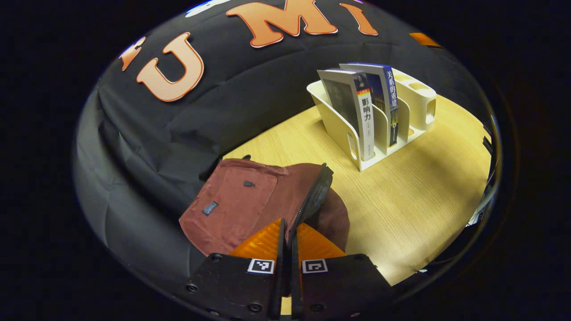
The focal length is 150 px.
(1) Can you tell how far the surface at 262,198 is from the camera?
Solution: around 29.3 centimetres
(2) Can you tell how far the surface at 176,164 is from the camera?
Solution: around 54.0 centimetres
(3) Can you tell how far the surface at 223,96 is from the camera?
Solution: around 45.3 centimetres
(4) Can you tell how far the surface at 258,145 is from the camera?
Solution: around 62.4 centimetres
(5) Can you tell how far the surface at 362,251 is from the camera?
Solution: around 20.1 centimetres
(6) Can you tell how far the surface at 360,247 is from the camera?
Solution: around 20.9 centimetres
